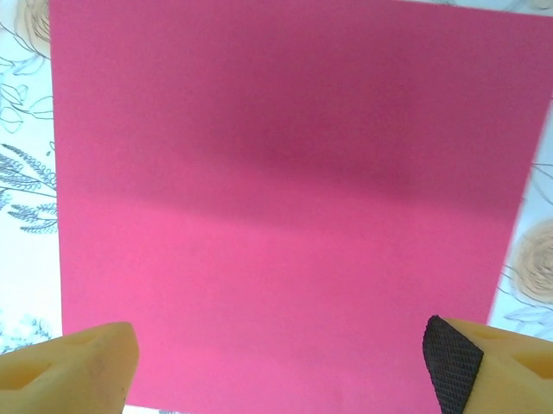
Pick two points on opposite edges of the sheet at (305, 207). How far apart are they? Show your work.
True size: about 19.0 cm
Edge pixels: (58, 207), (519, 207)
Size in the image = 519 - 58 = 461 px
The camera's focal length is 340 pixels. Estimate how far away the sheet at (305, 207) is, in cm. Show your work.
Depth = focal length * true size / size in the image = 340 * 19.0 / 461 = 14.0 cm
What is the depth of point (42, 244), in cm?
14.5
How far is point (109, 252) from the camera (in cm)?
14.5
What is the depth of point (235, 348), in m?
0.155
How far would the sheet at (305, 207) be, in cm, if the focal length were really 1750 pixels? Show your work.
Depth = focal length * true size / size in the image = 1750 * 19.0 / 461 = 72.1 cm
